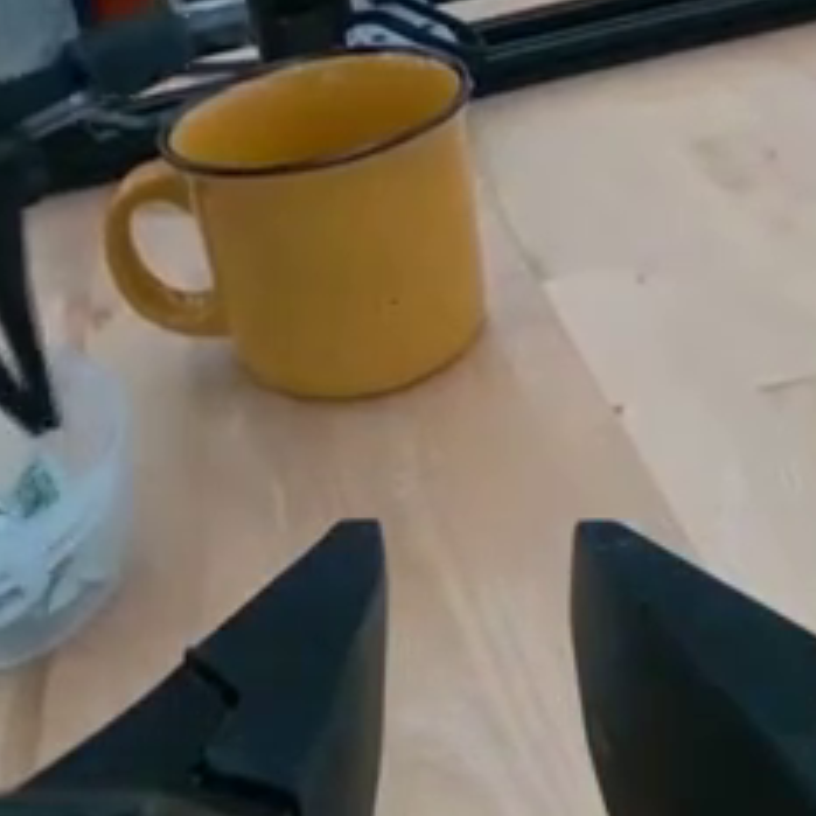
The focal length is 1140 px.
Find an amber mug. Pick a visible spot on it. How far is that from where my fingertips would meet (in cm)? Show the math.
Where the fingertips would meet: at (474, 571), depth ≈ 10.9 cm
Amber mug: at (330, 225), depth ≈ 36.3 cm
Forward = object depth − fingertip depth = 36.3 − 10.9 = 25.4 cm
Right of the fingertips ≈ -2.1 cm
Down from the fingertips ≈ -6.7 cm
Distance = √(forward² + right² + down²) = √(25.4² + (-2.1)² + (-6.7)²) = 26.4 cm
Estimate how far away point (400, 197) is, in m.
0.365
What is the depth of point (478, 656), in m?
0.300
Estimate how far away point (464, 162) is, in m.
0.386
